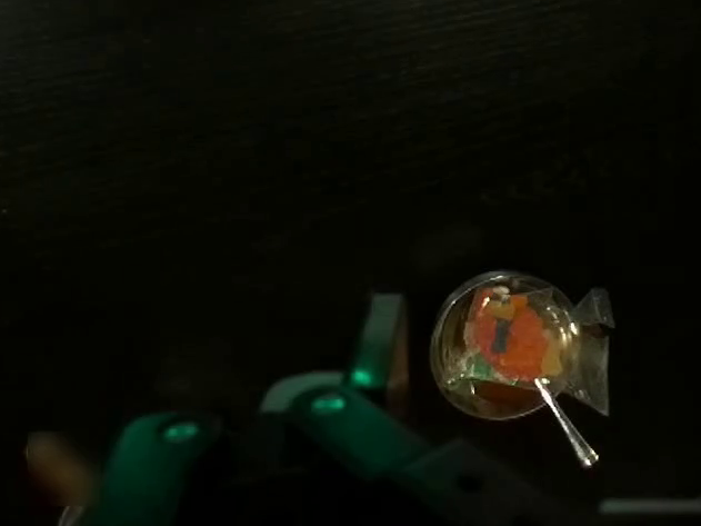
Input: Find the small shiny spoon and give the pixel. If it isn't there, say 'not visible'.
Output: (573, 436)
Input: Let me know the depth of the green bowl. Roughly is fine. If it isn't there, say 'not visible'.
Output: not visible
